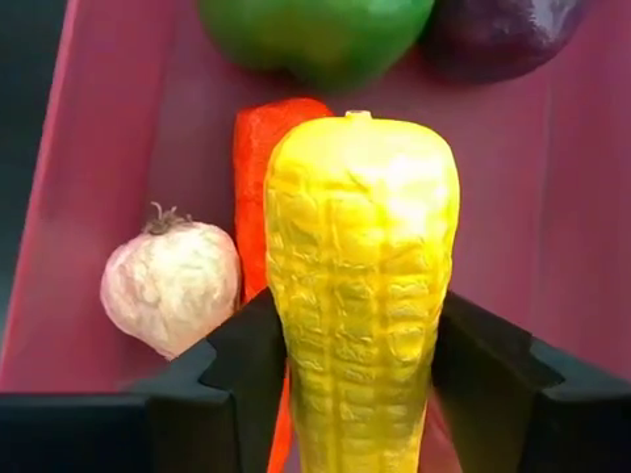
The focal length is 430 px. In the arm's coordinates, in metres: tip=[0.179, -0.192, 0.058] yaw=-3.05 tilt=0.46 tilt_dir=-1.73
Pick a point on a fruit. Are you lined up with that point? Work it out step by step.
Fruit: at (362, 188)
Going straight down, the gripper lands at: (364, 307)
Offset right in the picture ≈ -0.009 m
Offset up in the picture ≈ 0.023 m
Picture right, in the arm's axes = (cos(yaw), sin(yaw)) = (cos(-3.05), sin(-3.05)) = (-0.996, -0.091)
Picture up, in the arm's axes = (-sin(yaw), cos(yaw)) = (0.091, -0.996)
Move = offset right * picture right + offset up * picture up = -0.009 * (-0.996, -0.091) + 0.023 * (0.091, -0.996) = (0.011, -0.022) m
Target = tip + move = (0.179, -0.192) + (0.011, -0.022) = (0.190, -0.214) m
Distance to move = sqrt(0.011^2 + (-0.022)^2) = 0.025 m
Lined up (within 0.02 m)? 0.025 >= 0.02, so no
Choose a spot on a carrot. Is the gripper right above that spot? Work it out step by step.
Carrot: at (268, 120)
Going straight down, the gripper lands at: (364, 307)
Offset right in the picture ≈ -0.026 m
Offset up in the picture ≈ 0.059 m
Picture right, in the arm's axes = (cos(yaw), sin(yaw)) = (cos(-3.05), sin(-3.05)) = (-0.996, -0.091)
Picture up, in the arm's axes = (-sin(yaw), cos(yaw)) = (0.091, -0.996)
Move = offset right * picture right + offset up * picture up = -0.026 * (-0.996, -0.091) + 0.059 * (0.091, -0.996) = (0.031, -0.056) m
Target = tip + move = (0.179, -0.192) + (0.031, -0.056) = (0.210, -0.248) m
Distance to move = sqrt(0.031^2 + (-0.056)^2) = 0.064 m
Lined up (within 0.02 m)? 0.064 >= 0.02, so no
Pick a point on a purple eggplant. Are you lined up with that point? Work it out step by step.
Purple eggplant: at (490, 38)
Going straight down, the gripper lands at: (364, 307)
Offset right in the picture ≈ 0.047 m
Offset up in the picture ≈ 0.086 m
Picture right, in the arm's axes = (cos(yaw), sin(yaw)) = (cos(-3.05), sin(-3.05)) = (-0.996, -0.091)
Picture up, in the arm's axes = (-sin(yaw), cos(yaw)) = (0.091, -0.996)
Move = offset right * picture right + offset up * picture up = 0.047 * (-0.996, -0.091) + 0.086 * (0.091, -0.996) = (-0.039, -0.090) m
Target = tip + move = (0.179, -0.192) + (-0.039, -0.090) = (0.140, -0.282) m
Distance to move = sqrt((-0.039)^2 + (-0.090)^2) = 0.098 m
Lined up (within 0.02 m)? 0.098 >= 0.02, so no
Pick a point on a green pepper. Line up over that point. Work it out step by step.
Green pepper: at (335, 41)
Going straight down, the gripper lands at: (364, 307)
Offset right in the picture ≈ -0.007 m
Offset up in the picture ≈ 0.074 m
Picture right, in the arm's axes = (cos(yaw), sin(yaw)) = (cos(-3.05), sin(-3.05)) = (-0.996, -0.091)
Picture up, in the arm's axes = (-sin(yaw), cos(yaw)) = (0.091, -0.996)
Move = offset right * picture right + offset up * picture up = -0.007 * (-0.996, -0.091) + 0.074 * (0.091, -0.996) = (0.014, -0.073) m
Target = tip + move = (0.179, -0.192) + (0.014, -0.073) = (0.193, -0.265) m
Distance to move = sqrt(0.014^2 + (-0.073)^2) = 0.074 m
Lined up before the move (within 0.02 m)? 0.074 >= 0.02, so no
